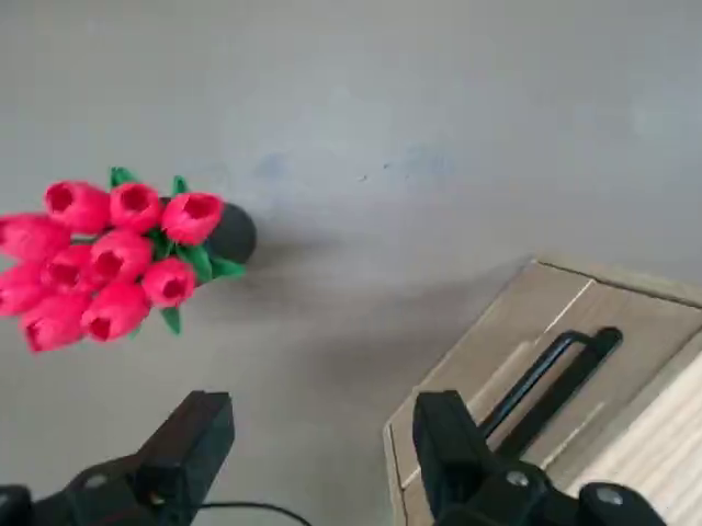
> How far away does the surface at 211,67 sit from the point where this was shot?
about 562mm
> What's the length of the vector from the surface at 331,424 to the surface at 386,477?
about 118mm
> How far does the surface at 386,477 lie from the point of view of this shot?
about 636mm
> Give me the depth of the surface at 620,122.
about 570mm
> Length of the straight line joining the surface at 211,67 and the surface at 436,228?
about 372mm
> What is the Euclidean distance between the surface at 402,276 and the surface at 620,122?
about 362mm
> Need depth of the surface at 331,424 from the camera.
about 626mm
